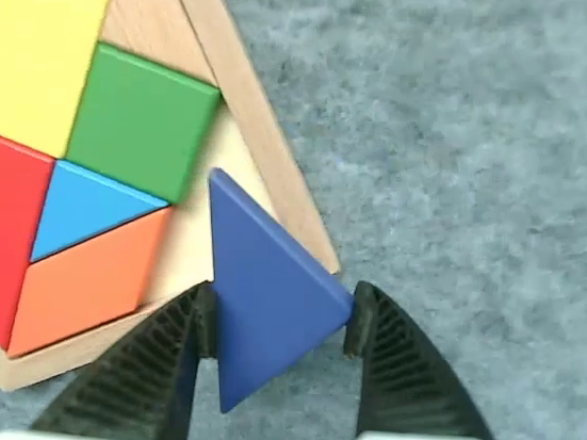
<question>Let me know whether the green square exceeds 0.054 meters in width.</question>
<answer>no</answer>
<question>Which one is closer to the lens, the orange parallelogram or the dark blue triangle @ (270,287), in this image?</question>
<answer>the dark blue triangle</answer>
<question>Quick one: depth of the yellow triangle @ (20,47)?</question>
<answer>approximately 0.140 meters</answer>
